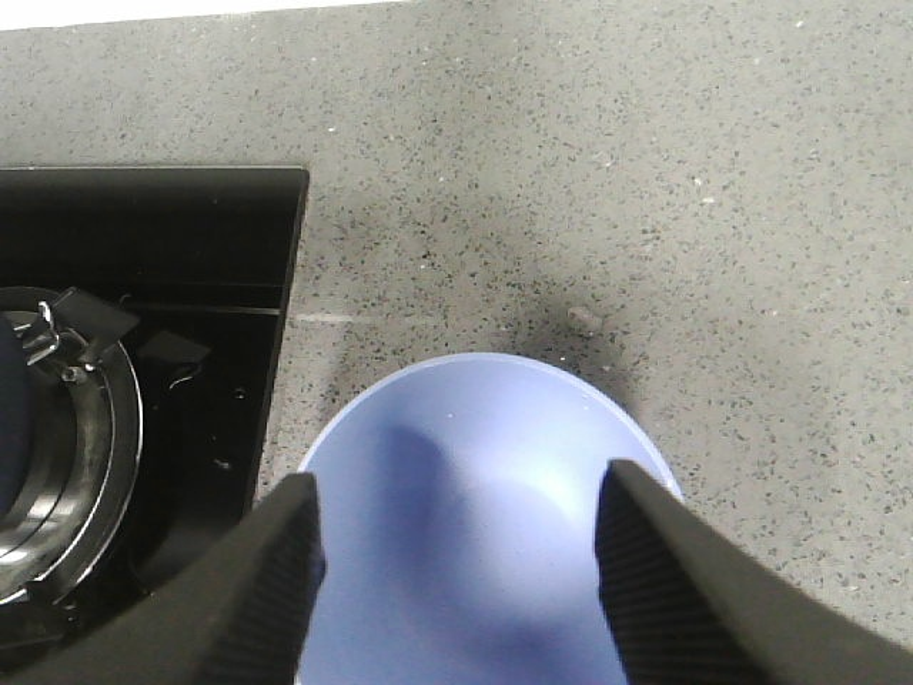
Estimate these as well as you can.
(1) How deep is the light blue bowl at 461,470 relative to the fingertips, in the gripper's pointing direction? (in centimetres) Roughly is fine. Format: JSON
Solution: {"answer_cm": 17}
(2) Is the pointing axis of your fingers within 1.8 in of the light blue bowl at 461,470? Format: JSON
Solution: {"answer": false}
